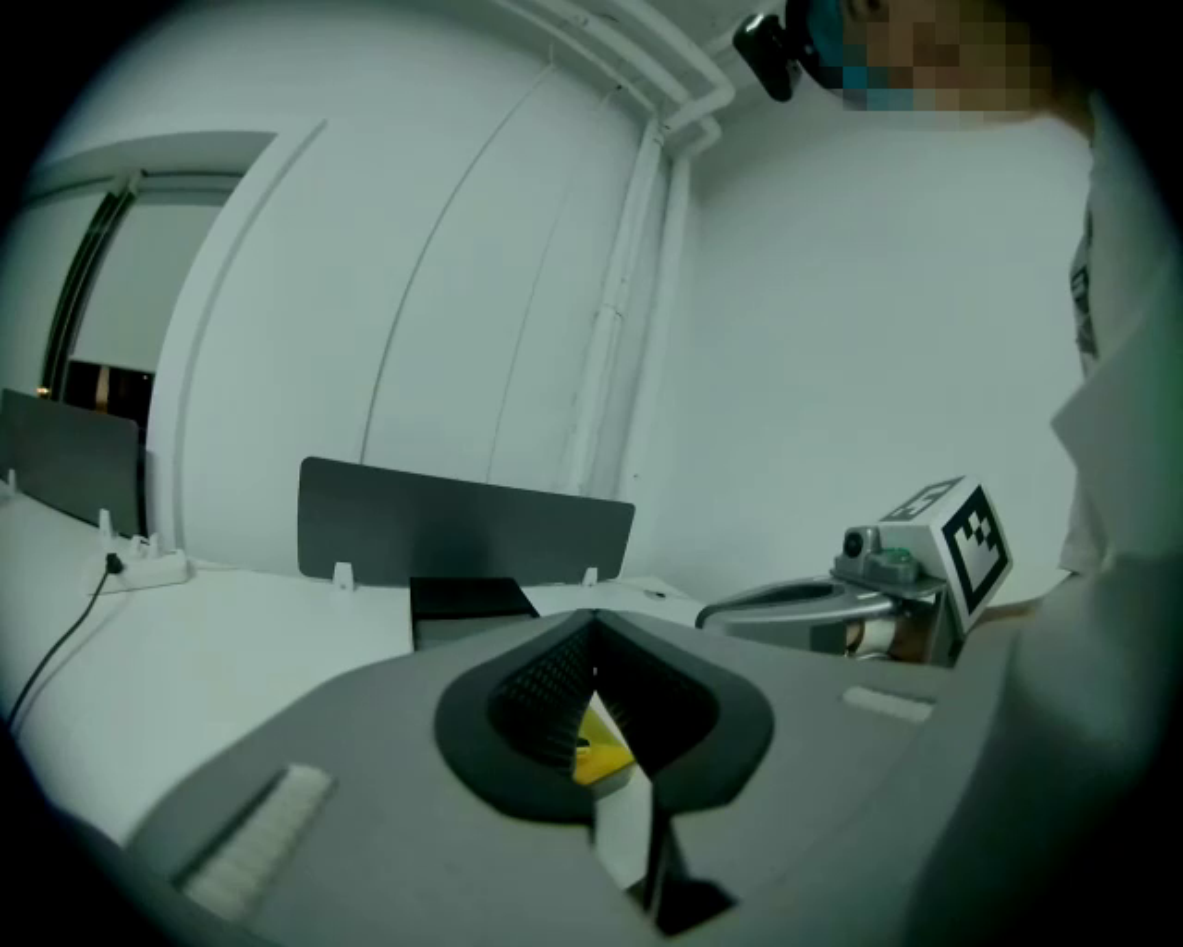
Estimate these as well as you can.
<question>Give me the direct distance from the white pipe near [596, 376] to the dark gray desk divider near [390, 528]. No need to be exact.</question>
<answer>60 cm.</answer>
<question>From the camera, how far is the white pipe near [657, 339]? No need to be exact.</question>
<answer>87 cm.</answer>
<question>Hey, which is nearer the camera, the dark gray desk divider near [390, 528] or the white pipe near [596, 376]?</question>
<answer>The dark gray desk divider.</answer>
